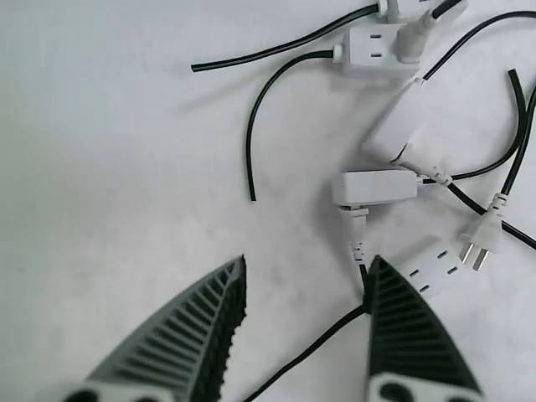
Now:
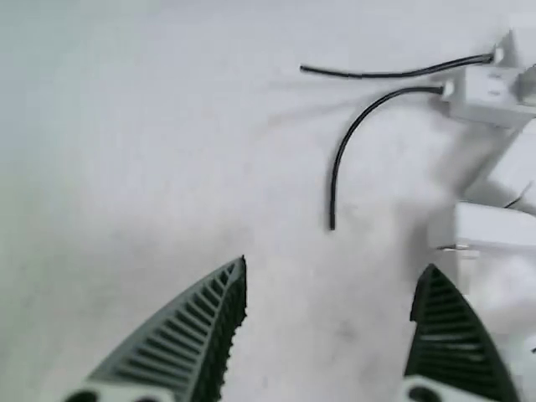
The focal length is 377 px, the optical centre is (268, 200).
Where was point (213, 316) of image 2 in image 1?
on the gripper
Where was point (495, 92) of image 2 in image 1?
[376, 54]
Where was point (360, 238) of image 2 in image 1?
[278, 203]
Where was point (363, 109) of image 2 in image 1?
[265, 83]
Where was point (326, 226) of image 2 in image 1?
[248, 198]
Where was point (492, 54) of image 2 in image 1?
[377, 5]
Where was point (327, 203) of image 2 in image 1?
[246, 178]
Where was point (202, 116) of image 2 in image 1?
[118, 116]
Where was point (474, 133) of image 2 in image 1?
[366, 88]
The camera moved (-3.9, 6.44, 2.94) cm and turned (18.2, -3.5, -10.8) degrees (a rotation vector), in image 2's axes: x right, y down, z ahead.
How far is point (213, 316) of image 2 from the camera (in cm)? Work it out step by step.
Same point in image 1: it moves with the camera, so can't triangulate
Depth by eye: about 9.8 cm
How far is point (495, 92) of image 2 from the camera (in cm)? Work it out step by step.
Same point in image 1: (376, 54)
Lens distortion: small
Without the rotation = (376, 54) rotated by (-18.2, 3.5, 10.8) degrees = (408, 202)
Disparity in y = 202 - 92 = 110 px
Pixels from centre = 202 - 200 = 2 px
Depth = (focal length * move down - pixels from centre * move ahead) / disparity = (377 * 6.44 - 2 * 2.94) / 110 = (2427.88 - 5.88) / 110 = 2422 / 110 = 22.0 cm
